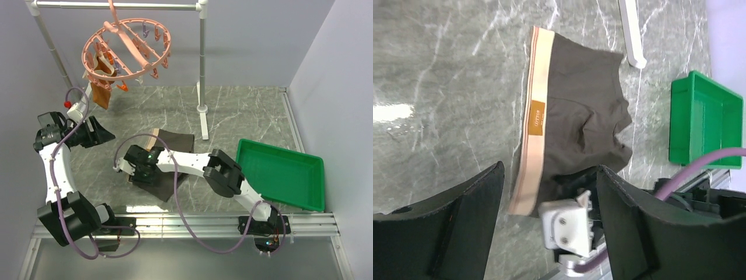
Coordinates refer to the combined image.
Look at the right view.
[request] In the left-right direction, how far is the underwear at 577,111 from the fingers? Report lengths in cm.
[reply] right by 3.7
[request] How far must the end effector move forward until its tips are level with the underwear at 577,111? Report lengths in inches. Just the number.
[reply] 9.2
